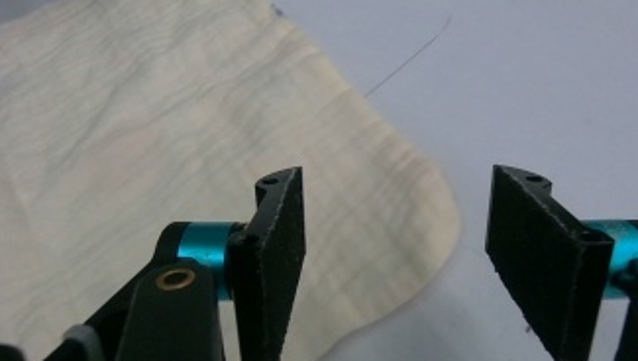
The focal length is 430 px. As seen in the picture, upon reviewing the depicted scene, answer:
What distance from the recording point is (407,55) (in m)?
0.216

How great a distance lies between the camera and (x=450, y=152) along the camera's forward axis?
7.22 inches

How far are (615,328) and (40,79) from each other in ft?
0.994

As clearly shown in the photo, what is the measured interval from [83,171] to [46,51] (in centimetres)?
10.3

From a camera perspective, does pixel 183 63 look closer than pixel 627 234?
No

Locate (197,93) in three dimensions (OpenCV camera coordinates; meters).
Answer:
(-0.063, -0.045, 0.228)

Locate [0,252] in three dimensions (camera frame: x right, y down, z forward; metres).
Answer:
(-0.139, 0.031, 0.197)

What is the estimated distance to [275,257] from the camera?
0.079 m

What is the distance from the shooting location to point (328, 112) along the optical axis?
206mm

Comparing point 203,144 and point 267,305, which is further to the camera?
point 203,144

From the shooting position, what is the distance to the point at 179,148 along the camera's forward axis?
0.210 metres

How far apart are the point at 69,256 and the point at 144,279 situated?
0.144m

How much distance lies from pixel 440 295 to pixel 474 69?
0.114 m

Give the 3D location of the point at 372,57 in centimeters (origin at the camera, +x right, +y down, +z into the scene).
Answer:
(2.8, -6.4, 22.0)

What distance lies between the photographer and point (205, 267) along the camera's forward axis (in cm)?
7.2

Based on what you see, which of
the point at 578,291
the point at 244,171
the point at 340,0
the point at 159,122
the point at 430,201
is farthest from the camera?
the point at 340,0

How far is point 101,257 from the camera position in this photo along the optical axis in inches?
7.33

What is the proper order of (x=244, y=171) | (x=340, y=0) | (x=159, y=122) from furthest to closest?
1. (x=340, y=0)
2. (x=159, y=122)
3. (x=244, y=171)

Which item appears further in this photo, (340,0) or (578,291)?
(340,0)

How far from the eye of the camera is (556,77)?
19.4 centimetres

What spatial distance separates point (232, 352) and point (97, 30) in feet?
0.715

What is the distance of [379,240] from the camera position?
0.169 metres

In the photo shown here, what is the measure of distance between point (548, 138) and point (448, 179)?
0.049 meters
